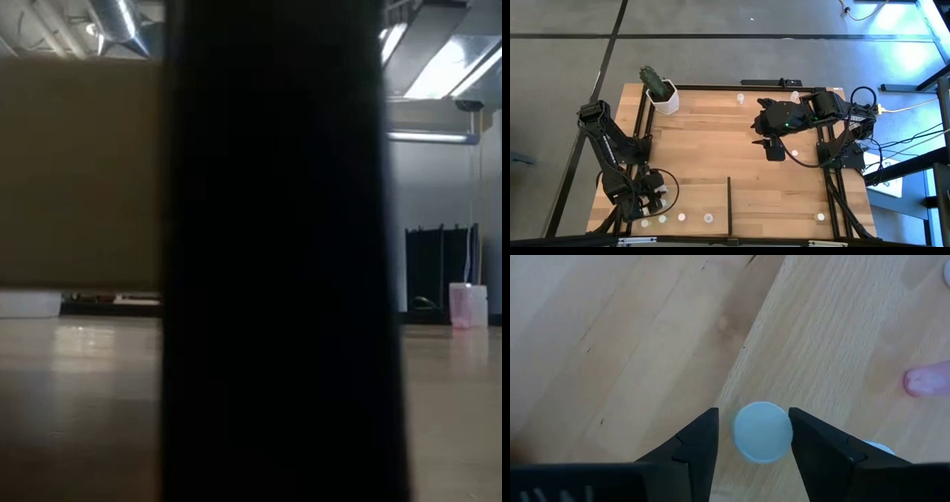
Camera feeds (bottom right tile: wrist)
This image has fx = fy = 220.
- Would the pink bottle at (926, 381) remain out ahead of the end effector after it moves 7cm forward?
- nope
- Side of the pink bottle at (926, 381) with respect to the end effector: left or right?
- right
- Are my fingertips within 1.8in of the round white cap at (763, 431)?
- yep
